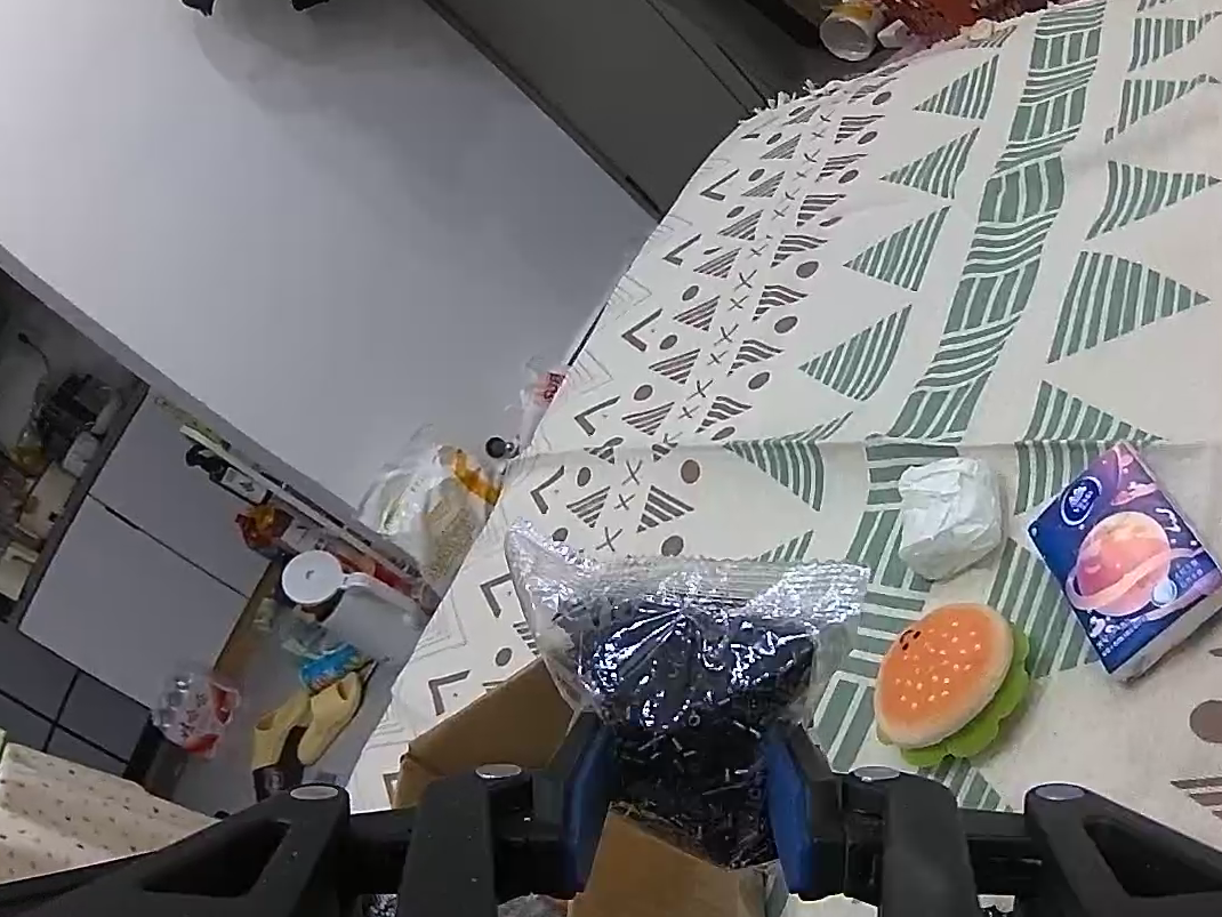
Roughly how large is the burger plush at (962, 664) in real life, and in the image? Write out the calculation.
Real size ≈ 5.9 cm
Edge pixels: (901, 749), (1000, 613)
Size in the image = √((1000 - 901)² + (749 - 613)²) = 168 px
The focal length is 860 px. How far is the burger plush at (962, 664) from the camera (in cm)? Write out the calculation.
Distance from the camera = focal length · real size / size in the image = 860 · 5.9 / 168 = 30.2 cm
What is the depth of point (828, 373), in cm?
48.7
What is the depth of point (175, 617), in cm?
229.8
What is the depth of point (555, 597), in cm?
14.5
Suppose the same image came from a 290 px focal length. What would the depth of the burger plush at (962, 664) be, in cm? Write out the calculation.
Distance from the camera = focal length · real size / size in the image = 290 · 5.9 / 168 = 10.2 cm
